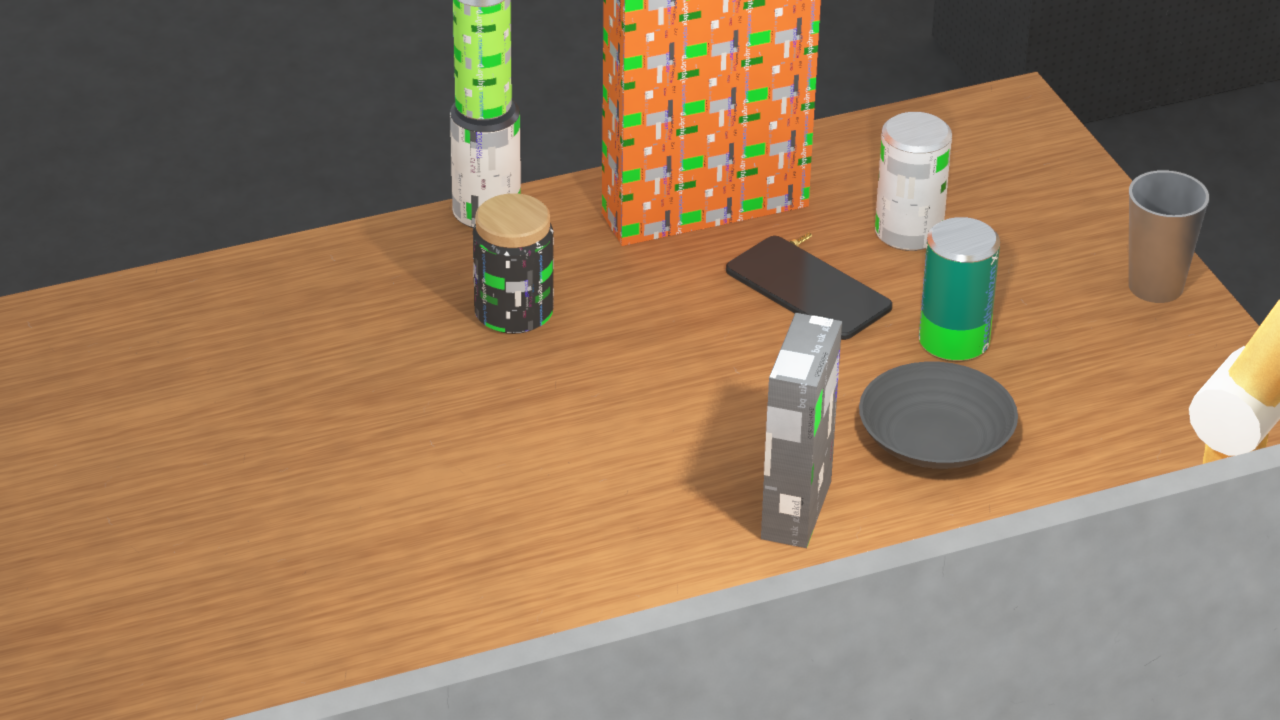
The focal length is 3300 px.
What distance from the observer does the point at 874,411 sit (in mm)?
2951

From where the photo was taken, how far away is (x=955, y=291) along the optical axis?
2.980 meters

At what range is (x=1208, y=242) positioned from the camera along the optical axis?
14.951 ft

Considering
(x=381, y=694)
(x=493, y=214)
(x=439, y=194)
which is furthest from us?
(x=439, y=194)

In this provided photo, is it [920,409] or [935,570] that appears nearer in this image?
[935,570]

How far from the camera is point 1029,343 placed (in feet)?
10.032

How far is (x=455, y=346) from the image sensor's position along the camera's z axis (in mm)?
3042

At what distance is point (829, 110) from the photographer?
479.5cm

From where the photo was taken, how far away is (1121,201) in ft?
10.615

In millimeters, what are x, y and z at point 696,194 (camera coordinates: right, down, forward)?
(54, -158, 3160)

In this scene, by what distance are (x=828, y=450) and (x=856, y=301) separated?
0.916 feet

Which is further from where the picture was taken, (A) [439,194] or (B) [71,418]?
(A) [439,194]

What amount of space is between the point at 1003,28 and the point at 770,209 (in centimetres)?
158.4

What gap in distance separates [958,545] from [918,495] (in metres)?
0.759

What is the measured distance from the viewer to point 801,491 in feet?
9.163

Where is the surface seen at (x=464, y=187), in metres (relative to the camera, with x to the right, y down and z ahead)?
(-0.168, -0.165, 3.155)

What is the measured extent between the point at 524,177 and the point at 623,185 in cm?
154.2
